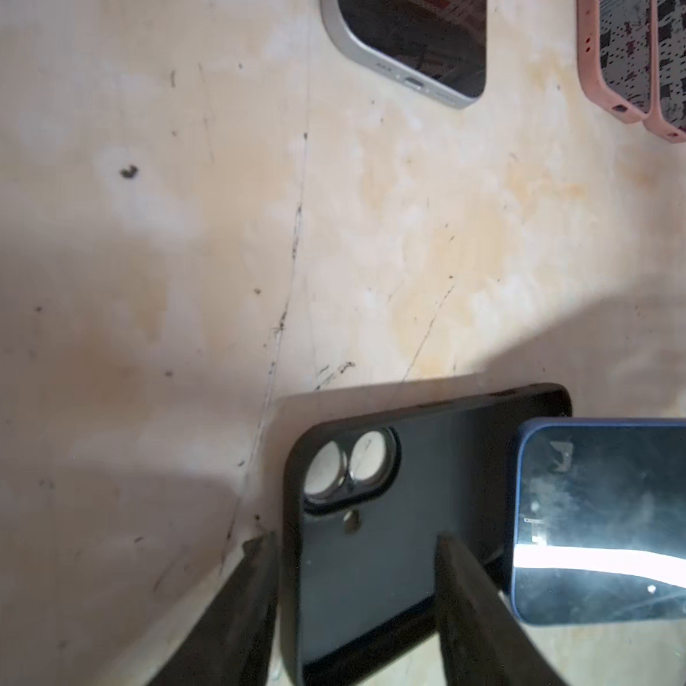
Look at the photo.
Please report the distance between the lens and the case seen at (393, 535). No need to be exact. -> 131 millimeters
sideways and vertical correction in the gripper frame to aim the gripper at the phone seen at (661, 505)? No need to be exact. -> right by 118 millimeters and down by 32 millimeters
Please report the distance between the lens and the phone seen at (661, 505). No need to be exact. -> 148 millimeters
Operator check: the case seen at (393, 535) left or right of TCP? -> right
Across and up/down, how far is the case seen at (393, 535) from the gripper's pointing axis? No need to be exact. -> right by 14 millimeters and down by 27 millimeters
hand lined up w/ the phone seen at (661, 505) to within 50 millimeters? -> no
